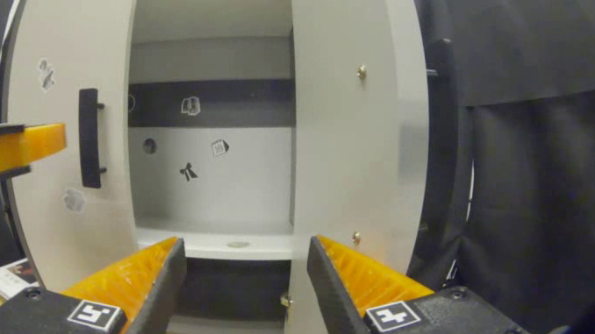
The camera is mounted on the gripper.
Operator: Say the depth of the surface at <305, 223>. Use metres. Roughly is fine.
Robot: About 0.30 metres.
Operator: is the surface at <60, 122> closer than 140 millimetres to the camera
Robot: no
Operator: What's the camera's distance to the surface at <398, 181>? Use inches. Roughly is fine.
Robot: 4 inches, roughly.
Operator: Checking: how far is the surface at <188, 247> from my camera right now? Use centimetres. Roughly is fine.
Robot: 41 centimetres.
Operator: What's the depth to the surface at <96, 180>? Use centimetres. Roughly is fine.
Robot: 29 centimetres, roughly.
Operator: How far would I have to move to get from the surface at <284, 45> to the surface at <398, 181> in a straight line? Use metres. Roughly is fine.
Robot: Straight line: 0.55 metres.
